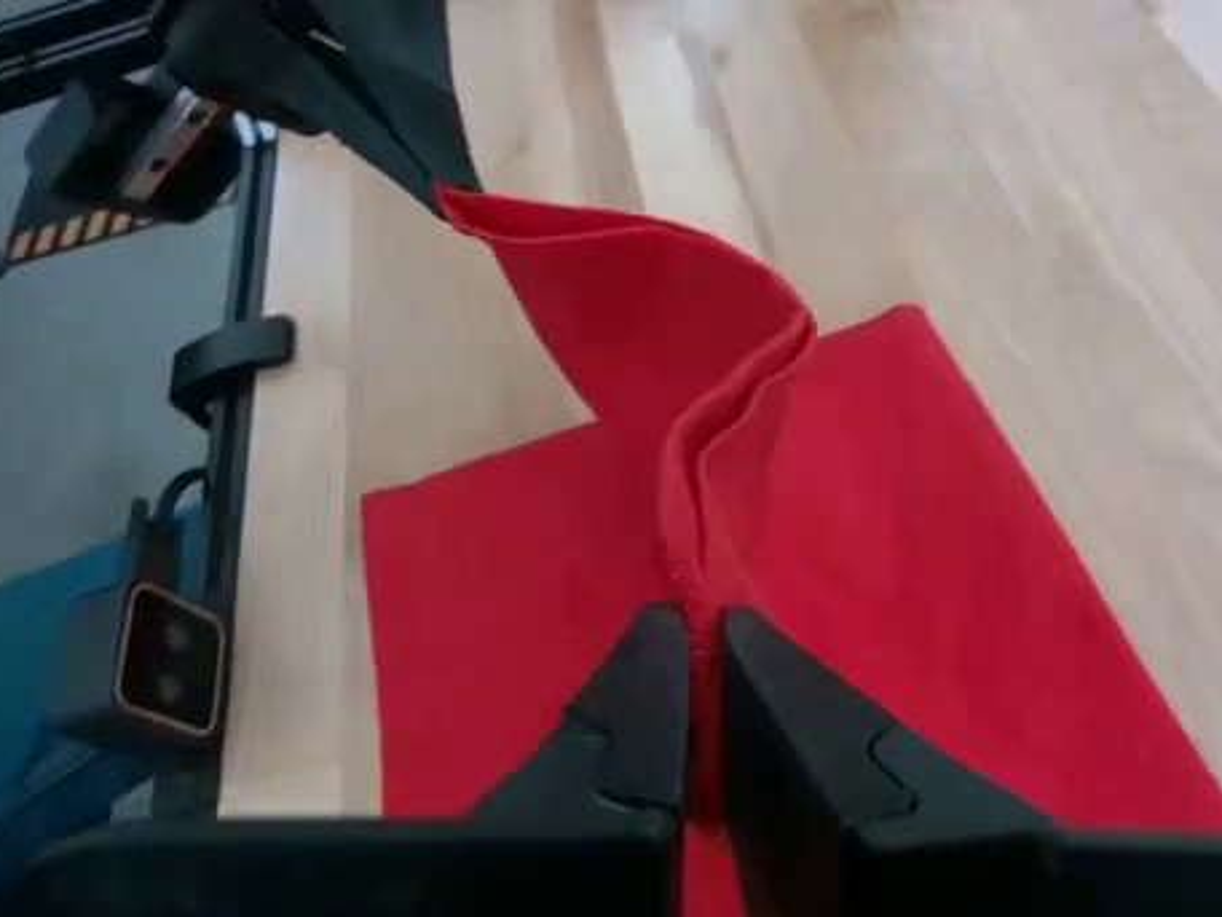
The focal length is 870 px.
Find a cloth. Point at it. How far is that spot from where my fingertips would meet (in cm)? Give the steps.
Where the fingertips would meet: at (710, 635), depth: about 10.9 cm
Cloth: at (866, 483), depth: about 29.4 cm
Ahead = object depth - fingertip depth = 29.4 - 10.9 = 18.5 cm
Right of the fingertips: about 7.1 cm
Down from the fingertips: about -2.0 cm
Straight-line distance = sqrt(ahead^2 + right^2 + down^2) = sqrt(18.5^2 + 7.1^2 + (-2.0)^2) = 19.9 cm
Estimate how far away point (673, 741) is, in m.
0.069
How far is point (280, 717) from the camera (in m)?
0.300
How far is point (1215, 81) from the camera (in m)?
0.351
